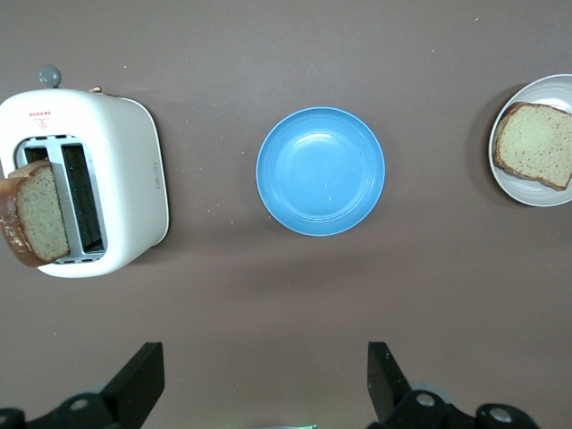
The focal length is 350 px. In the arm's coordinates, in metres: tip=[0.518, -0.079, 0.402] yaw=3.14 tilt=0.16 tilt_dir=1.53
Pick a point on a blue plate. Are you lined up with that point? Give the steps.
Blue plate: pixel (320, 165)
Going straight down, the gripper lands at: (283, 194)
Error right in the image ≈ 0.059 m
Error up in the image ≈ 0.044 m
Image right, in the arm's axes = (cos(yaw), sin(yaw)) = (cos(3.14), sin(3.14)) = (-1.000, 0.002)
Image up, in the arm's axes = (-sin(yaw), cos(yaw)) = (-0.002, -1.000)
Move = error right × image right + error up × image up = 0.059 × (-1.000, 0.002) + 0.044 × (-0.002, -1.000) = (-0.059, -0.044) m
New position = tip + move = (0.518, -0.079) + (-0.059, -0.044) = (0.459, -0.123) m
Distance to move = √((-0.059)² + (-0.044)²) = 0.074 m
Lined up (within 0.02 m)? 0.074 ≥ 0.02, so no
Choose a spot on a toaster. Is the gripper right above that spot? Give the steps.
Toaster: pixel (98, 138)
Going straight down, the gripper lands at: (283, 194)
Error right in the image ≈ -0.201 m
Error up in the image ≈ 0.096 m
Image right, in the arm's axes = (cos(yaw), sin(yaw)) = (cos(3.14), sin(3.14)) = (-1.000, 0.002)
Image up, in the arm's axes = (-sin(yaw), cos(yaw)) = (-0.002, -1.000)
Move = error right × image right + error up × image up = -0.201 × (-1.000, 0.002) + 0.096 × (-0.002, -1.000) = (0.201, -0.096) m
New position = tip + move = (0.518, -0.079) + (0.201, -0.096) = (0.719, -0.175) m
Distance to move = √(0.201² + (-0.096)²) = 0.223 m
Lined up (within 0.02 m)? 0.223 ≥ 0.02, so no
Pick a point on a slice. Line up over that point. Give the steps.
Slice: pixel (32, 227)
Going straight down, the gripper lands at: (283, 194)
Error right in the image ≈ -0.253 m
Error up in the image ≈ 0.010 m, ignoring height (the point only appears below the landing spot because of the viewpoint)
Image right, in the arm's axes = (cos(yaw), sin(yaw)) = (cos(3.14), sin(3.14)) = (-1.000, 0.002)
Image up, in the arm's axes = (-sin(yaw), cos(yaw)) = (-0.002, -1.000)
Move = error right × image right + error up × image up = -0.253 × (-1.000, 0.002) + 0.010 × (-0.002, -1.000) = (0.253, -0.011) m
New position = tip + move = (0.518, -0.079) + (0.253, -0.011) = (0.771, -0.090) m
Distance to move = √(0.253² + (-0.011)²) = 0.253 m
Lined up before moving (within 0.02 m)? 0.253 ≥ 0.02, so no
